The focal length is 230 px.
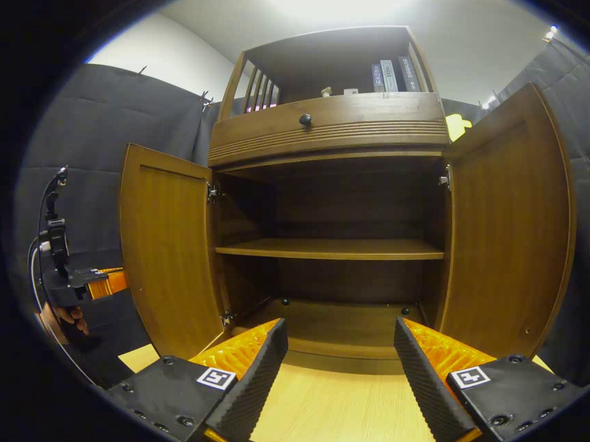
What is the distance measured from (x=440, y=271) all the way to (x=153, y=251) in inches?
22.72

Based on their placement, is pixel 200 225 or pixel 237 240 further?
pixel 237 240

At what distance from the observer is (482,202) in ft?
0.671

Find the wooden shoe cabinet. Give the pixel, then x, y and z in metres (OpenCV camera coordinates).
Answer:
[328, 130], at (0.058, -0.201, 0.398)

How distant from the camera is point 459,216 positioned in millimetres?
281

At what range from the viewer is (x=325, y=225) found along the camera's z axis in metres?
0.760

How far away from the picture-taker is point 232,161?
18.81 inches

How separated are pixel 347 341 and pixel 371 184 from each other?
54.2cm

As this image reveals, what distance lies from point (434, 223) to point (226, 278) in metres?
0.551

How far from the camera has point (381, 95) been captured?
36.0cm

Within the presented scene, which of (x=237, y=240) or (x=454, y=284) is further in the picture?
(x=237, y=240)

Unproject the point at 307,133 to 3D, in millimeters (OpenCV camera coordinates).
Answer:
(18, -201, 415)

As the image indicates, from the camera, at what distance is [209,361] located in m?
0.085

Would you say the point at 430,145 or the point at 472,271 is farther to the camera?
the point at 430,145

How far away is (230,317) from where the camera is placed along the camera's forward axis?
0.545m

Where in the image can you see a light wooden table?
(325, 417)

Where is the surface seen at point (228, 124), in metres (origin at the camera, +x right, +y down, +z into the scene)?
(-0.178, -0.271, 0.493)

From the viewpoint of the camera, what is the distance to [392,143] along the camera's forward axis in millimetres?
350

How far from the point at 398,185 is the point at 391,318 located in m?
0.485
